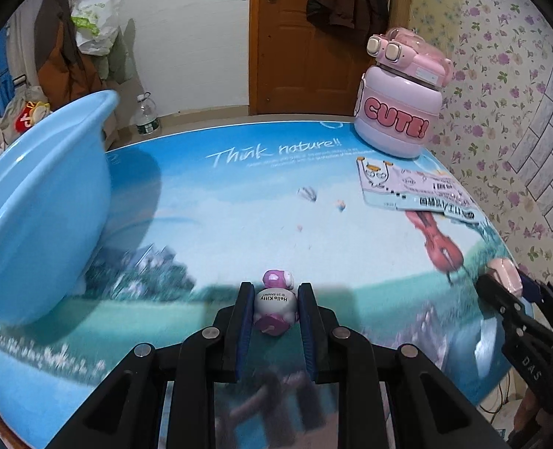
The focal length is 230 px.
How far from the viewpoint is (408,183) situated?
0.197 m

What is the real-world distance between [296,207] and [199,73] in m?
1.465

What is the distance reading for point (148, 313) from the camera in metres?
0.115

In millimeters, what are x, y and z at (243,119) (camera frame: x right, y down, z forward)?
(-227, -714, 1423)

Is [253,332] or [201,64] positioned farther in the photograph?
[201,64]

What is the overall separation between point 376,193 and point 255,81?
1432 mm

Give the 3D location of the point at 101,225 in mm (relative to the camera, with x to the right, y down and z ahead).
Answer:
(-138, 0, 140)

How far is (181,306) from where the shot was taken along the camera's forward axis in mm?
120

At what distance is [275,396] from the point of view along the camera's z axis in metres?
0.091

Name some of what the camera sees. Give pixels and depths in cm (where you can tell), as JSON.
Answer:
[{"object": "smooth blue plastic basin", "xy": [43, 206]}, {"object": "small rounded pink-and-white figurine", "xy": [274, 304], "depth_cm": 10.3}]

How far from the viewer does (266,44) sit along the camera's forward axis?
1078 mm

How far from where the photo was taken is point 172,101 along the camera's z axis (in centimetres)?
126.2

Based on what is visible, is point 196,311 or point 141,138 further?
point 141,138

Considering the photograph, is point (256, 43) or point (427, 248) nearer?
point (427, 248)

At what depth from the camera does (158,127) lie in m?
1.274

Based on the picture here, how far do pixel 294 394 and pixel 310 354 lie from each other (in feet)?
0.156

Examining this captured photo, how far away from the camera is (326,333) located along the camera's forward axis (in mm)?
75

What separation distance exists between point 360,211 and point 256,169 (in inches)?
3.97
